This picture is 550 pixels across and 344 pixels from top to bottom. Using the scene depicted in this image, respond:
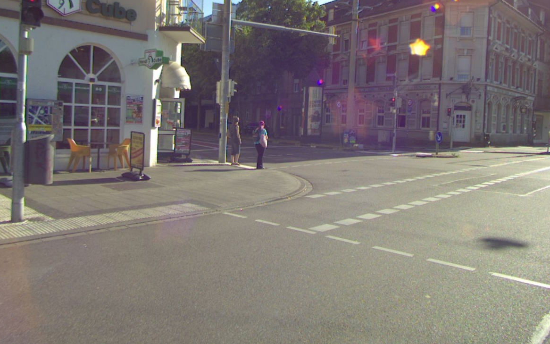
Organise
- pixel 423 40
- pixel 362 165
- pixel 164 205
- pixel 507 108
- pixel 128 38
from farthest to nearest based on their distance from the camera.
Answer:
pixel 507 108
pixel 423 40
pixel 362 165
pixel 128 38
pixel 164 205

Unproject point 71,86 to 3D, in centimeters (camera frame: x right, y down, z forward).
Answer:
(-555, -224, 1223)

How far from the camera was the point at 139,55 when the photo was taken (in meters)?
13.6

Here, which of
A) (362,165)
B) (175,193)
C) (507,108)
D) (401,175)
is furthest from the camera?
(507,108)

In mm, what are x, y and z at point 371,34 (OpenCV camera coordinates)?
(9041, -12467, 44047)

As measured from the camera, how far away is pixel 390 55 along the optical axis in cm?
4234

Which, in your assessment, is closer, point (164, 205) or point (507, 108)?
point (164, 205)

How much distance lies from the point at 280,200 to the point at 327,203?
0.86 m

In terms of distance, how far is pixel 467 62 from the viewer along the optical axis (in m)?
37.6

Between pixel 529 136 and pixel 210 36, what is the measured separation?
40.5 meters

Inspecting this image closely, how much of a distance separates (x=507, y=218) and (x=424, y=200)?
185 centimetres

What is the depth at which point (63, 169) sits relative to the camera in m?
11.8

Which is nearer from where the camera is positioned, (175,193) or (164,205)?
(164,205)

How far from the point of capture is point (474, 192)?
11.1 m

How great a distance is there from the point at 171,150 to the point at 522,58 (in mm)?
39291

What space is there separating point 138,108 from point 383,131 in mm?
32103

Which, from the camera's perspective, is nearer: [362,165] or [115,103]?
[115,103]

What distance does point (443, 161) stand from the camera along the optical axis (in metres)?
19.7

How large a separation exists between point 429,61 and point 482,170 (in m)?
24.7

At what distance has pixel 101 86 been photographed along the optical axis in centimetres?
1292

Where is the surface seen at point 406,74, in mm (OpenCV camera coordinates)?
(11291, -8163, 41139)

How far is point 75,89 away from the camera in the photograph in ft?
40.3

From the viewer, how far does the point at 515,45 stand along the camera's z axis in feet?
138
